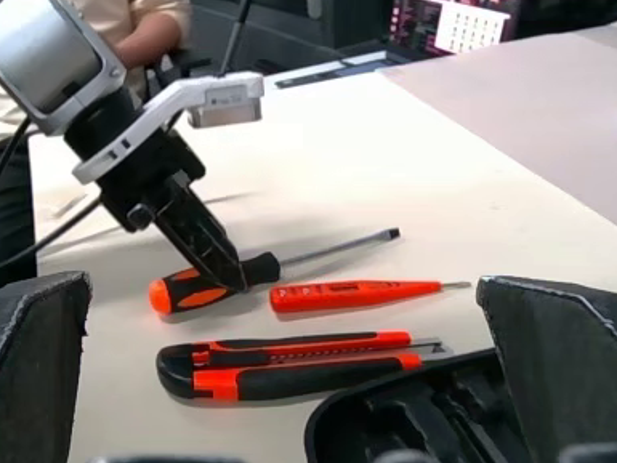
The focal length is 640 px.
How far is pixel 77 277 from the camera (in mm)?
95

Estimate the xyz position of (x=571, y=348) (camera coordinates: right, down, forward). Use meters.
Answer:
(0.033, 0.015, 0.082)

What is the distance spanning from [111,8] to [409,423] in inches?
38.55

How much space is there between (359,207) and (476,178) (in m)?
0.099

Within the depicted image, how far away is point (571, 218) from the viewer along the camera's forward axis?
45.6cm

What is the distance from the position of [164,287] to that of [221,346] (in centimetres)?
6.2

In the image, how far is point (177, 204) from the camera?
0.356m

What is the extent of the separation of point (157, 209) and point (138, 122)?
5.3 centimetres

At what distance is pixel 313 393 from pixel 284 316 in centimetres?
6.5

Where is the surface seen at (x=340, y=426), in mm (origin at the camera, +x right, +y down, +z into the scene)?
(14, 88, 284)

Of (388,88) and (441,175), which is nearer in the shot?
(441,175)

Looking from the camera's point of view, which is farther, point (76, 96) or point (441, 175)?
point (441, 175)

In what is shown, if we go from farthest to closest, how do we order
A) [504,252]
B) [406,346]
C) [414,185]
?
1. [414,185]
2. [504,252]
3. [406,346]

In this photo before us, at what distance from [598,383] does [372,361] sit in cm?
25.7

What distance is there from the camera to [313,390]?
32.4cm

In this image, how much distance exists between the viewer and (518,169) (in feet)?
1.718

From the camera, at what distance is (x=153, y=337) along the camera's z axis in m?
0.367

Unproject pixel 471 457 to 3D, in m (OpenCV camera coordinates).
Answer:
(0.068, 0.095, 0.268)

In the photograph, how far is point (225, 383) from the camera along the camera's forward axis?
0.315 meters

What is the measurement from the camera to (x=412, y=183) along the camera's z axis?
0.511m

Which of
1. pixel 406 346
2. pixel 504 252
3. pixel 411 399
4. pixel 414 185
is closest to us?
pixel 411 399

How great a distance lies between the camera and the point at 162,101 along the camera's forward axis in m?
0.325

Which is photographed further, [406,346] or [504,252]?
[504,252]
